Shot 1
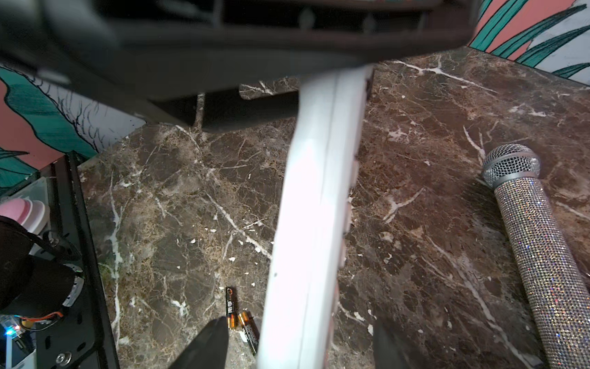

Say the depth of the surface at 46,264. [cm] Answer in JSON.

{"value_cm": 29.0}

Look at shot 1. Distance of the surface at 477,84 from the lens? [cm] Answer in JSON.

{"value_cm": 38.7}

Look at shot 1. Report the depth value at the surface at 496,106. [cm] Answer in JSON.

{"value_cm": 35.5}

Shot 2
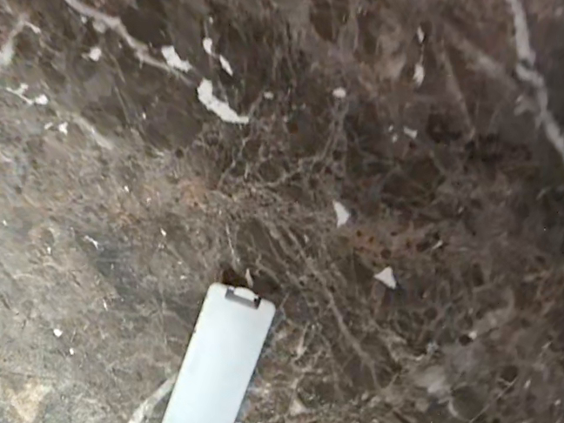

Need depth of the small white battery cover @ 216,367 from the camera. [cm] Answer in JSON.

{"value_cm": 21.4}

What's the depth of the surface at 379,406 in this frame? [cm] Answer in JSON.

{"value_cm": 23.4}

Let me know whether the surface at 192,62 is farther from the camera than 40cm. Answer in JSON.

{"value": false}

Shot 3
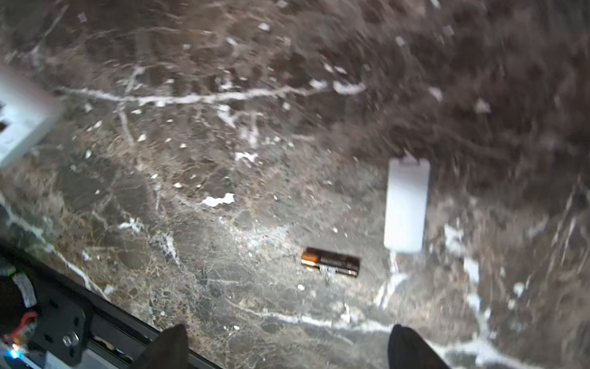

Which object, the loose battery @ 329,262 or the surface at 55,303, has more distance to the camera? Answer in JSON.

{"value": "surface at 55,303"}

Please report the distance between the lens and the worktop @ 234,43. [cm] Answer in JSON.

{"value_cm": 23.0}

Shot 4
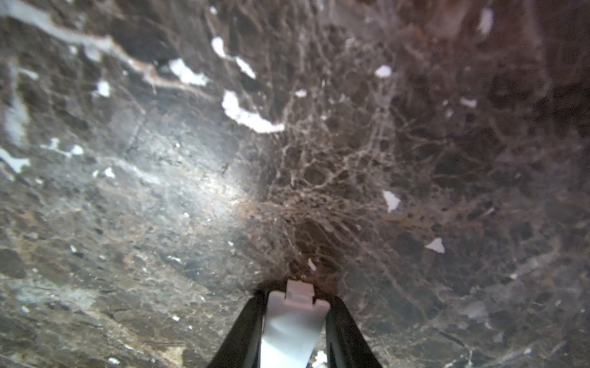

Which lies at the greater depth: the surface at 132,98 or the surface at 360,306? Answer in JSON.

{"value": "surface at 360,306"}

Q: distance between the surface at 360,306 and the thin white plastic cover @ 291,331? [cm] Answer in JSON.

{"value_cm": 3.4}

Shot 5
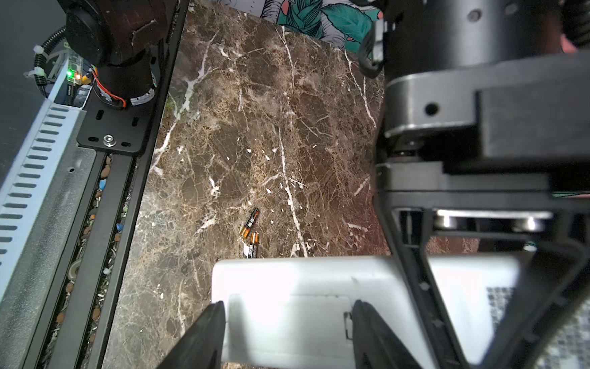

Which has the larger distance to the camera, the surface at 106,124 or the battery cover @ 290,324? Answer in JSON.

{"value": "surface at 106,124"}

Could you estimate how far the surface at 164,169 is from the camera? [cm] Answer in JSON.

{"value_cm": 29.9}

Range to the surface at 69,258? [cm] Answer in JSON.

{"value_cm": 22.8}

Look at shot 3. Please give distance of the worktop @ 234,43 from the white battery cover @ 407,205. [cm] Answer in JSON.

{"value_cm": 17.5}

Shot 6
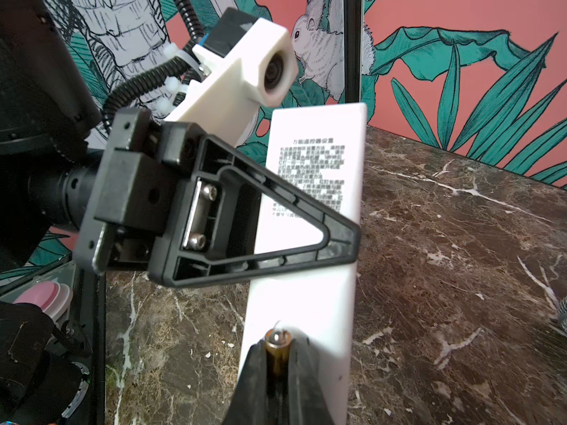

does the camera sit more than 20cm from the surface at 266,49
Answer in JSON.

{"value": false}

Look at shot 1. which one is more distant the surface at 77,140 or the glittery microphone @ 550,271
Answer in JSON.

{"value": "surface at 77,140"}

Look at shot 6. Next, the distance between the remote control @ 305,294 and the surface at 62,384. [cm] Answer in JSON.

{"value_cm": 34.7}

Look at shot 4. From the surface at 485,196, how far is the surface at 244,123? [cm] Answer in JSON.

{"value_cm": 9.0}

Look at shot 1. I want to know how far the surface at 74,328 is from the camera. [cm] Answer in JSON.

{"value_cm": 28.4}

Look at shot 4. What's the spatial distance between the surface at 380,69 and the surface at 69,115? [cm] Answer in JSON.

{"value_cm": 10.3}

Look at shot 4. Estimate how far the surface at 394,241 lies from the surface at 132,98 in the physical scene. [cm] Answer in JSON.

{"value_cm": 10.6}

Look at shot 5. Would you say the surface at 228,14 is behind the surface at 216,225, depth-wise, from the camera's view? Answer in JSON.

{"value": true}

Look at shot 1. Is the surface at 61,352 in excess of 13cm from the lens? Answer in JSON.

{"value": true}

